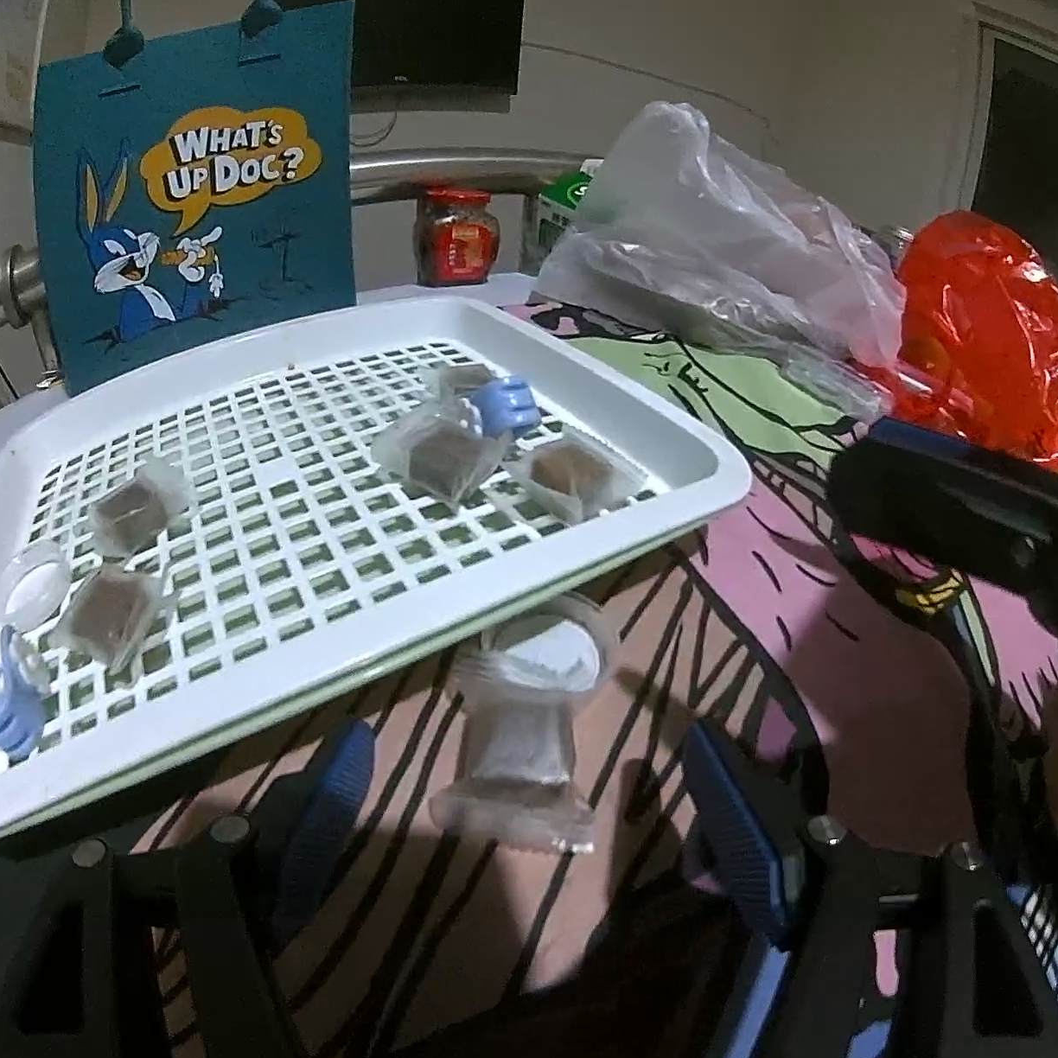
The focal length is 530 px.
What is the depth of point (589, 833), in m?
0.13
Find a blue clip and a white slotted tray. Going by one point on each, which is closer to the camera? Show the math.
Blue clip: at (503, 402), depth ≈ 19.7 cm
White slotted tray: at (316, 573), depth ≈ 16.7 cm
Depths: 16.7 < 19.7
Answer: white slotted tray
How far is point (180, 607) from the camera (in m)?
0.15
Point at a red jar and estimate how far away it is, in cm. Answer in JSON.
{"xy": [455, 230], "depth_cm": 42.8}
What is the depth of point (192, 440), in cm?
22.3
